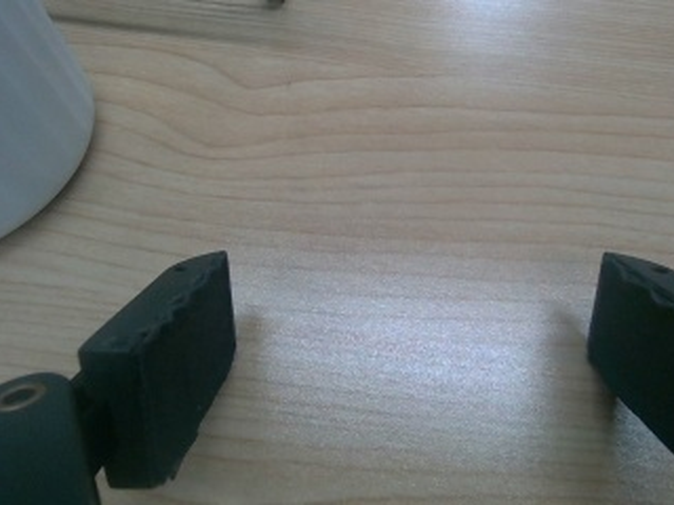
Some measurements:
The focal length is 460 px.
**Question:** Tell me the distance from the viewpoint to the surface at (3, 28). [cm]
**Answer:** 10.2 cm

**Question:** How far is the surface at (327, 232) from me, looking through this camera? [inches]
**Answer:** 4.7 in

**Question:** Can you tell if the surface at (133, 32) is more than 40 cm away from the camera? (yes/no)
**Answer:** no

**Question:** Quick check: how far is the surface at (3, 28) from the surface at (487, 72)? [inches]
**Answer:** 5.0 in

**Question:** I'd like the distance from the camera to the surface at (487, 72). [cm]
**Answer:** 14.4 cm

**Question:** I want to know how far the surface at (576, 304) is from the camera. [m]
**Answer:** 0.106 m

